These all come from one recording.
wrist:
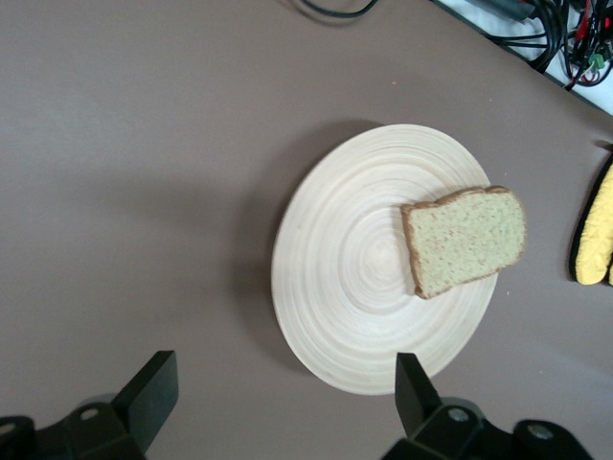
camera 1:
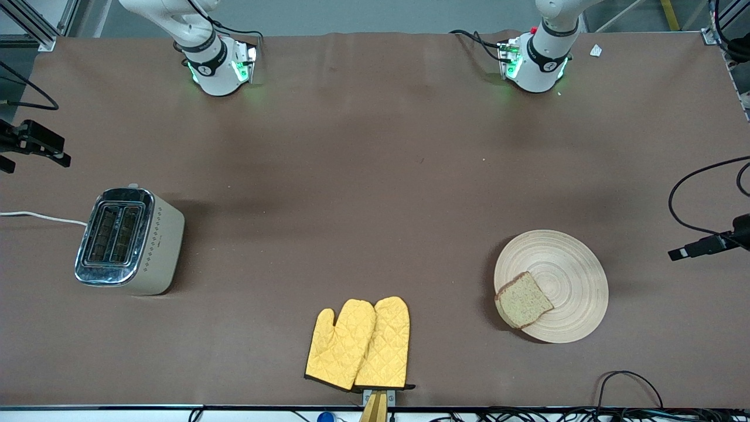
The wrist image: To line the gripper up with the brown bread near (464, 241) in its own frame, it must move 1.2 in up.
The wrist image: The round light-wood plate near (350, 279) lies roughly 10.4 in from the fingertips.
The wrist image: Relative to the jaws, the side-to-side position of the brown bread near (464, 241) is 7.6 in right.
